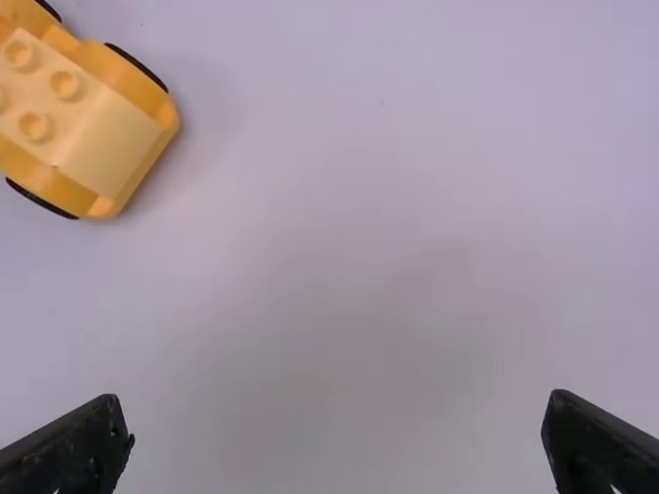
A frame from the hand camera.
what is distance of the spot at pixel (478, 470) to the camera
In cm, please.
The spot at pixel (478, 470) is at a depth of 18.2 centimeters.
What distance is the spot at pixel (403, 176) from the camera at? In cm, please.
Seen from the camera, the spot at pixel (403, 176) lies at a depth of 18.4 centimeters.
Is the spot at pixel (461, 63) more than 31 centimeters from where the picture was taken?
no
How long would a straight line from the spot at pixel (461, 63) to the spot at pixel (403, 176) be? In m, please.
Measured point to point, the spot at pixel (461, 63) and the spot at pixel (403, 176) are 0.057 meters apart.
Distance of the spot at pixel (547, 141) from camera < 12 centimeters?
no
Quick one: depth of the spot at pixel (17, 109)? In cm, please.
From where the picture was taken, the spot at pixel (17, 109) is about 13.4 centimeters away.
